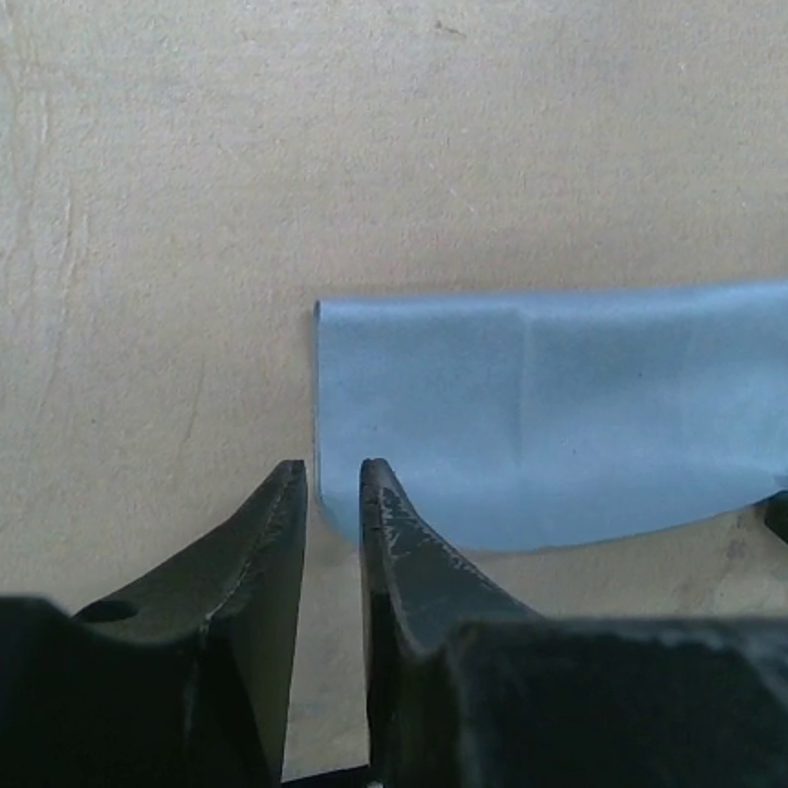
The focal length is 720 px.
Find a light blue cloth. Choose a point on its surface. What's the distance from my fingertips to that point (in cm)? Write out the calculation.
Where the fingertips would meet: at (332, 476), depth ≈ 14.8 cm
Light blue cloth: at (539, 418), depth ≈ 18.7 cm
Forward = object depth − fingertip depth = 18.7 − 14.8 = 3.9 cm
Right of the fingertips ≈ 5.2 cm
Down from the fingertips ≈ -0.9 cm
Distance = √(forward² + right² + down²) = √(3.9² + 5.2² + (-0.9)²) = 6.6 cm
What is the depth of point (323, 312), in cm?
17.3
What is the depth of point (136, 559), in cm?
16.7
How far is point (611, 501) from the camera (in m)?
0.194
